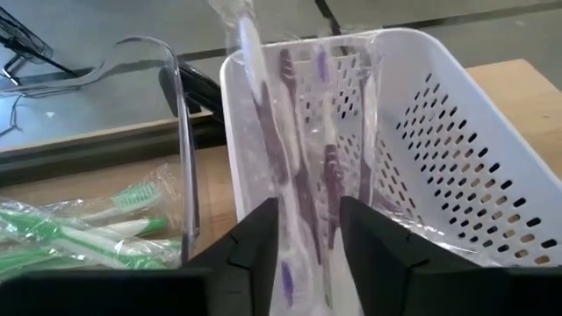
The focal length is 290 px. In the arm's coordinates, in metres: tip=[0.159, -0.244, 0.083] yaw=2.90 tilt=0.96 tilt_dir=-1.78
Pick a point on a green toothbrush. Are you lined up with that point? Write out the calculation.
Green toothbrush: pixel (118, 255)
Where the gripper would land if lowered straight down: (308, 264)
Gap right in the image ≈ -0.114 m
Gap up in the image ≈ 0.000 m
Image right, in the arm's axes = (cos(yaw), sin(yaw)) = (cos(2.90), sin(2.90)) = (-0.971, 0.239)
Image up, in the arm's axes = (-sin(yaw), cos(yaw)) = (-0.239, -0.971)
Move = gap right * image right + gap up * image up = -0.114 * (-0.971, 0.239) + 0.000 * (-0.239, -0.971) = (0.111, -0.027) m
Target = tip + move = (0.159, -0.244) + (0.111, -0.027) = (0.270, -0.271) m
Distance to move = sqrt(0.111^2 + (-0.027)^2) = 0.114 m
Lined up (within 0.02 m)? 0.114 >= 0.02, so no
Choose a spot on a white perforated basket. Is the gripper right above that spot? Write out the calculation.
White perforated basket: pixel (463, 174)
Where the gripper would land if lowered straight down: (308, 264)
Gap right in the image ≈ 0.101 m
Gap up in the image ≈ 0.050 m
Image right, in the arm's axes = (cos(yaw), sin(yaw)) = (cos(2.90), sin(2.90)) = (-0.971, 0.239)
Image up, in the arm's axes = (-sin(yaw), cos(yaw)) = (-0.239, -0.971)
Move = gap right * image right + gap up * image up = 0.101 * (-0.971, 0.239) + 0.050 * (-0.239, -0.971) = (-0.110, -0.024) m
Target = tip + move = (0.159, -0.244) + (-0.110, -0.024) = (0.049, -0.268) m
Distance to move = sqrt((-0.110)^2 + (-0.024)^2) = 0.113 m
Lined up (within 0.02 m)? 0.113 >= 0.02, so no
